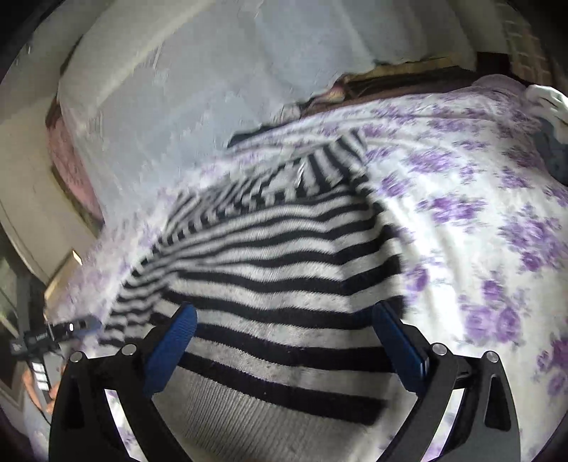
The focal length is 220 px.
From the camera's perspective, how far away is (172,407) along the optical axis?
10.9 centimetres

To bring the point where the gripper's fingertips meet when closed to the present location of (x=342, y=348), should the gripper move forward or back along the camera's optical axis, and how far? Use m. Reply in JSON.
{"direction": "back", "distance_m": 0.019}

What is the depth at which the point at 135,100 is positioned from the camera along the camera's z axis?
0.600 metres

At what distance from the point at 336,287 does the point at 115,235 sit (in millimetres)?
943

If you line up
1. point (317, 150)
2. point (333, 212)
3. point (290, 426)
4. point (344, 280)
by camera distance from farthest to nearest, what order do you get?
point (317, 150)
point (333, 212)
point (344, 280)
point (290, 426)

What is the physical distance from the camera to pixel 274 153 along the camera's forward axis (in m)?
0.464

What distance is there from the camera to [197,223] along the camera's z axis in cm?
32.8

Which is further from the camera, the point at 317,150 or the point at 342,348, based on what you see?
the point at 317,150

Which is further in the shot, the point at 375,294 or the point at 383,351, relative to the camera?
the point at 375,294

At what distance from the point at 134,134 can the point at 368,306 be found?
1.049m

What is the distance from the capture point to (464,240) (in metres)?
0.119

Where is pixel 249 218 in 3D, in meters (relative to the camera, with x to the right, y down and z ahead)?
(-0.045, -0.027, 0.262)

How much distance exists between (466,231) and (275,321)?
0.157 m

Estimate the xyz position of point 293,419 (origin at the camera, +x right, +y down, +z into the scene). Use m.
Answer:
(0.004, 0.094, 0.087)

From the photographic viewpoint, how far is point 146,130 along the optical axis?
2.280 feet

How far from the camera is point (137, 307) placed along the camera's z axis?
9.16 inches

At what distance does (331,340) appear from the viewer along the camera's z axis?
116 millimetres

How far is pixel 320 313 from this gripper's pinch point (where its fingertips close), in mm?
24

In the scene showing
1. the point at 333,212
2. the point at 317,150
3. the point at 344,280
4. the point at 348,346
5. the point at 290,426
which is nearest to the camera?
the point at 290,426

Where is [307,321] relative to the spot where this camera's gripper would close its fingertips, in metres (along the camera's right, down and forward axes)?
(0.013, 0.015, 0.004)

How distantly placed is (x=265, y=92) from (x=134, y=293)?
68.1cm

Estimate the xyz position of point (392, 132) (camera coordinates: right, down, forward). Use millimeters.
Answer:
(175, -180, 295)

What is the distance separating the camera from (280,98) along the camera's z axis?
60.5cm

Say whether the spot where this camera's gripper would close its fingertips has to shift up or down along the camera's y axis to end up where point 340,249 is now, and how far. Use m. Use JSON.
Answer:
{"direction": "up", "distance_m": 0.030}

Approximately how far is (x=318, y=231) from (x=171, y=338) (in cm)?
15.1

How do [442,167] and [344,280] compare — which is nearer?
[344,280]

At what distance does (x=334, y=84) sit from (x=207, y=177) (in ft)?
1.597
